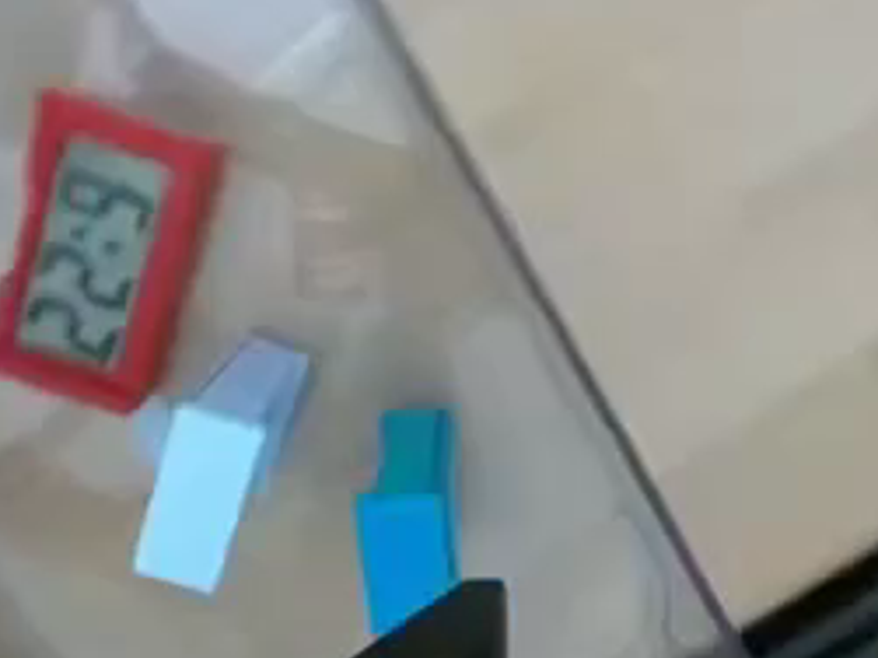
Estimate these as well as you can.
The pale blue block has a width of two centimetres.
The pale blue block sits twenty-one centimetres from the camera.
